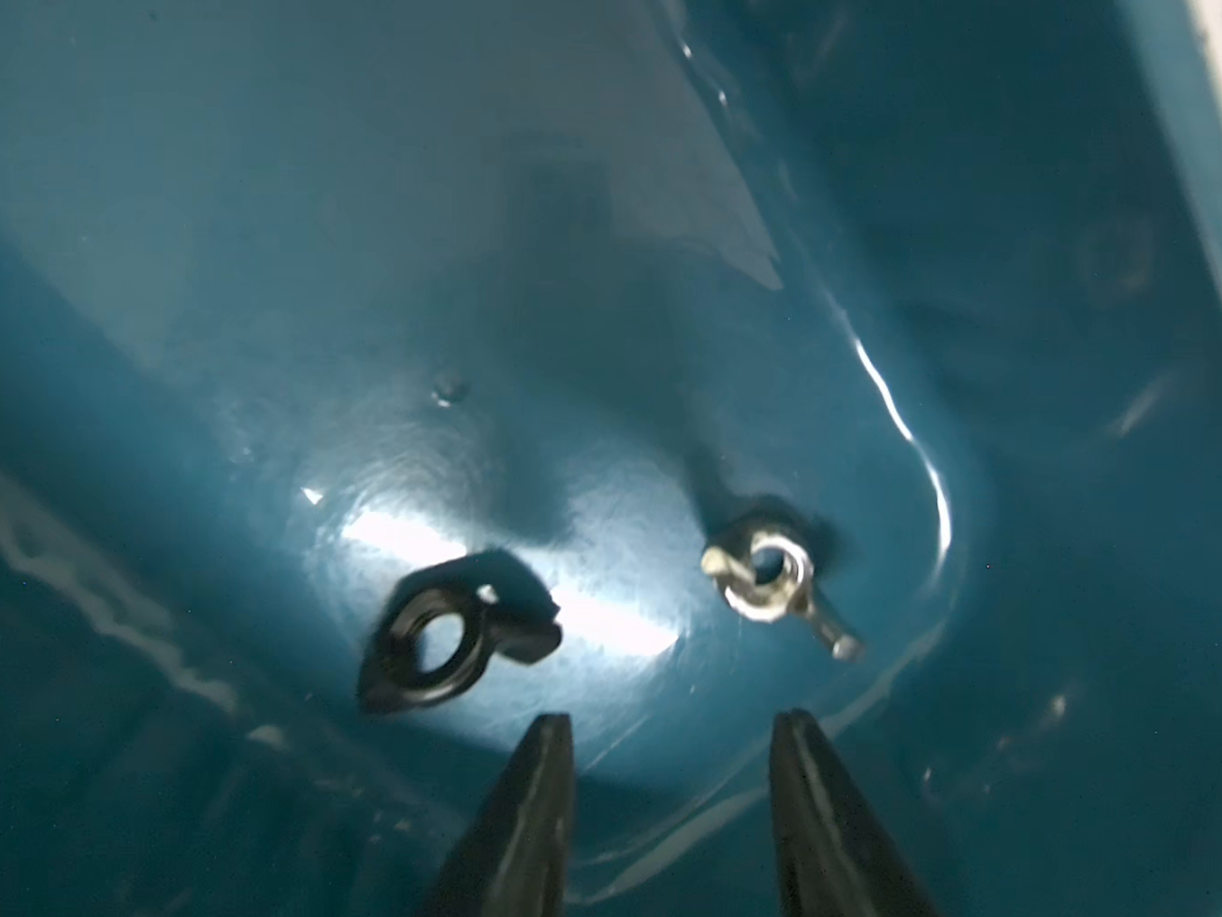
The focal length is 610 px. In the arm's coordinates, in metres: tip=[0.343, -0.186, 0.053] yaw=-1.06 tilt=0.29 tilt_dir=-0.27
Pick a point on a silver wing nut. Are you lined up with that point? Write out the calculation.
Silver wing nut: at (770, 580)
Going straight down, the gripper lands at: (639, 615)
Error right in the picture ~ 0.028 m
Error up in the picture ~ 0.006 m
Picture right, in the arm's axes = (cos(yaw), sin(yaw)) = (cos(-1.06), sin(-1.06)) = (0.489, -0.872)
Picture up, in the arm's axes = (-sin(yaw), cos(yaw)) = (0.872, 0.489)
Move = error right * picture right + error up * picture up = 0.028 * (0.489, -0.872) + 0.006 * (0.872, 0.489) = (0.019, -0.021) m
Target = tip + move = (0.343, -0.186) + (0.019, -0.021) = (0.362, -0.207) m
Length of the move = sqrt(0.019**2 + (-0.021)**2) = 0.028 m
Lined up (within 0.02 m)? 0.028 >= 0.02, so no
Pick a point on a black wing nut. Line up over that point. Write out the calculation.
Black wing nut: at (447, 645)
Going straight down, the gripper lands at: (639, 615)
Error right in the picture ~ -0.039 m
Error up in the picture ~ -0.001 m
Picture right, in the arm's axes = (cos(yaw), sin(yaw)) = (cos(-1.06), sin(-1.06)) = (0.489, -0.872)
Picture up, in the arm's axes = (-sin(yaw), cos(yaw)) = (0.872, 0.489)
Move = error right * picture right + error up * picture up = -0.039 * (0.489, -0.872) + (-0.001) * (0.872, 0.489) = (-0.020, 0.034) m
Target = tip + move = (0.343, -0.186) + (-0.020, 0.034) = (0.323, -0.152) m
Length of the move = sqrt((-0.020)**2 + 0.034**2) = 0.039 m
Lined up before moving (within 0.02 m)? 0.039 >= 0.02, so no
